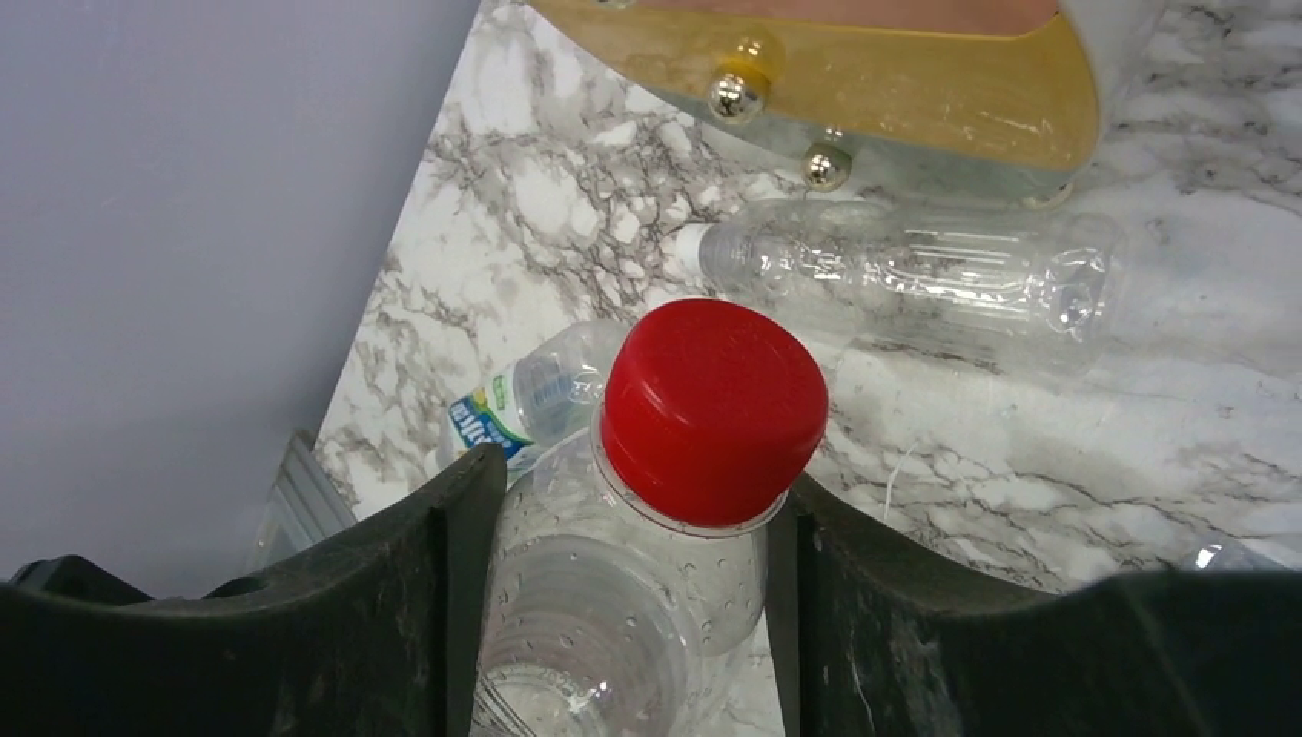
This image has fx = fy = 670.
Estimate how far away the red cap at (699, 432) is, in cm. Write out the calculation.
True size ≈ 3.7 cm
Edge pixels: (657, 512), (762, 316)
Apparent size = √((762 − 657)² + (512 − 316)²) = 222 px
Depth = focal length × true size / apparent size = 670 × 3.7 / 222 = 11.2 cm
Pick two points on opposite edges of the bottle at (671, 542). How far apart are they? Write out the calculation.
True size ≈ 5.2 cm
Edge pixels: (512, 487), (764, 574)
Apparent size = √((764 − 512)² + (574 − 487)²) = 267 px
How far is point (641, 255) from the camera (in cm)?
45.1
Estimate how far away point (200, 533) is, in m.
0.706
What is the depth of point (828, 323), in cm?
36.1
